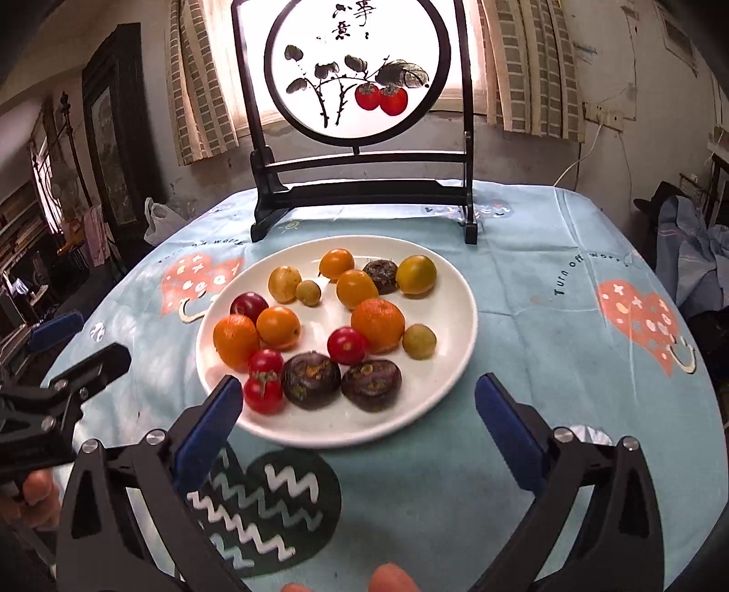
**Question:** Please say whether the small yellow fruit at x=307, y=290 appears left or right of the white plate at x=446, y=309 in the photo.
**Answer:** Left

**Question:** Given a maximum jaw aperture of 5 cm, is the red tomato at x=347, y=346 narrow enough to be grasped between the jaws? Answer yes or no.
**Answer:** Yes

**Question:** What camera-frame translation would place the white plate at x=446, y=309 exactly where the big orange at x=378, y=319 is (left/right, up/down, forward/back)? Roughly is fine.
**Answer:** 7 cm left, 1 cm down and 4 cm back

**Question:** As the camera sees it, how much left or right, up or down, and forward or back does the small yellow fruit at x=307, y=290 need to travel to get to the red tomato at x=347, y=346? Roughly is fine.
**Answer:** 4 cm right, 4 cm down and 8 cm back

